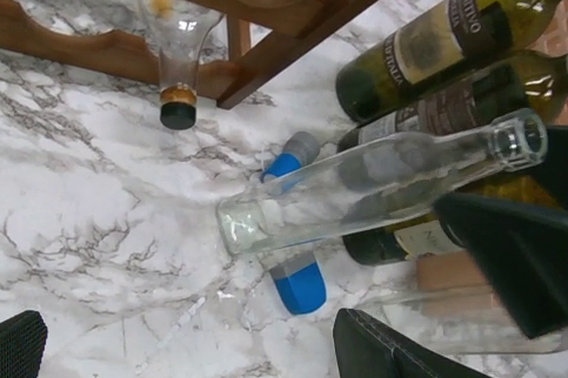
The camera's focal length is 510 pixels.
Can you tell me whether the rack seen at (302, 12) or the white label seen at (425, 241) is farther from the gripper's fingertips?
white label
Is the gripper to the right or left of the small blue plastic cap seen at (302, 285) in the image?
left
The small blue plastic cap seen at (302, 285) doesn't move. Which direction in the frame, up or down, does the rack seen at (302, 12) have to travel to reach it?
down
